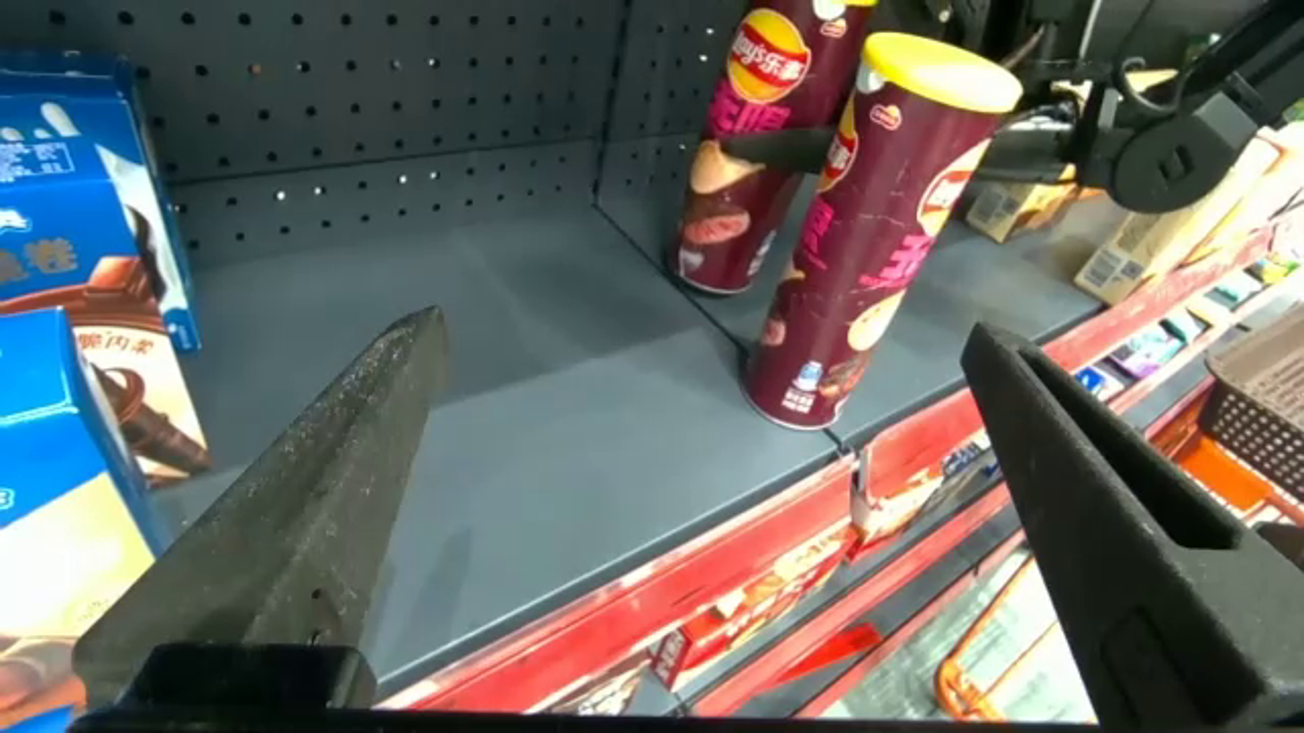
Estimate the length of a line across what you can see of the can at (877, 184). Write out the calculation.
Physical size ~ 20.9 cm
Endpoints: (754, 404), (955, 47)
Apparent size = sqrt((955 - 754)**2 + (404 - 47)**2) = 410 px
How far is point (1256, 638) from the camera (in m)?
0.064
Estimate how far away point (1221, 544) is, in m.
0.076
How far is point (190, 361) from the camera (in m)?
0.345
